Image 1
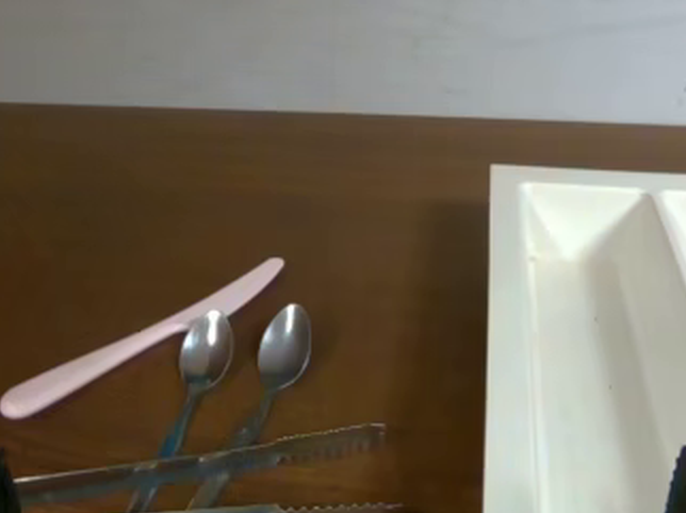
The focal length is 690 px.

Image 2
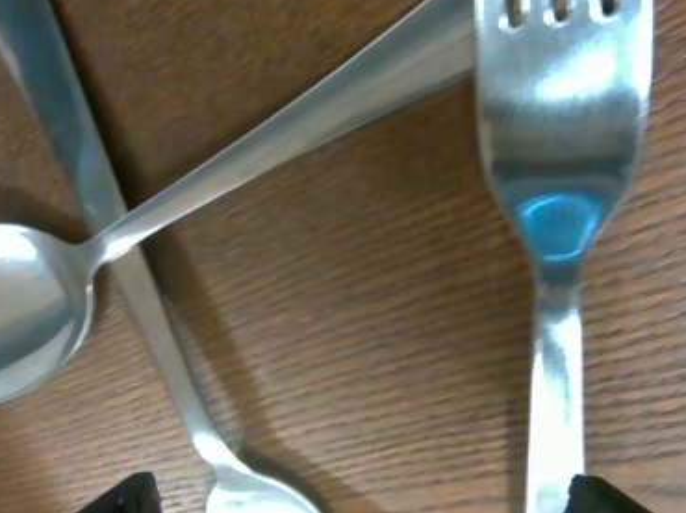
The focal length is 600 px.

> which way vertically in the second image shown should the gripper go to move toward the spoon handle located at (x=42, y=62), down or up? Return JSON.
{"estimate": "up"}
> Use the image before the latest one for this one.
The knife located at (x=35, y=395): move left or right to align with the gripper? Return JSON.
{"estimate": "right"}
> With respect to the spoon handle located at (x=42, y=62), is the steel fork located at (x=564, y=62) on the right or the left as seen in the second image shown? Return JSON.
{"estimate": "right"}
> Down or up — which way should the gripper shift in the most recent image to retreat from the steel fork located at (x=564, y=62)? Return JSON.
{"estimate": "down"}
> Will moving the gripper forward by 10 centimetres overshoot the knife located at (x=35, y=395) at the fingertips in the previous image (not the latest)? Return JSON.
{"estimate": false}
